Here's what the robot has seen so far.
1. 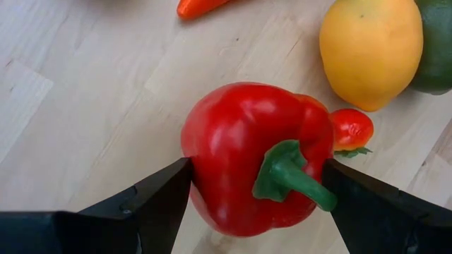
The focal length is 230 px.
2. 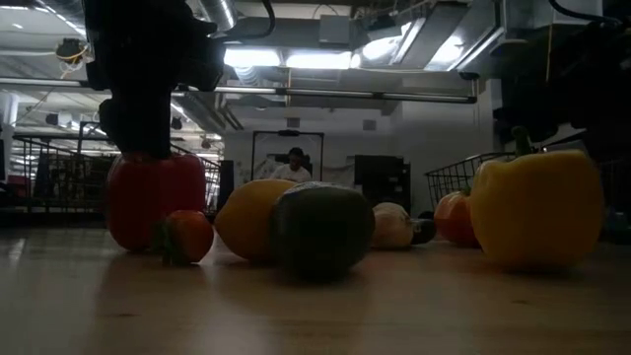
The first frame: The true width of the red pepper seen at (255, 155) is 6 cm.
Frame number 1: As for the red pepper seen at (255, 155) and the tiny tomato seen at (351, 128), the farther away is the tiny tomato.
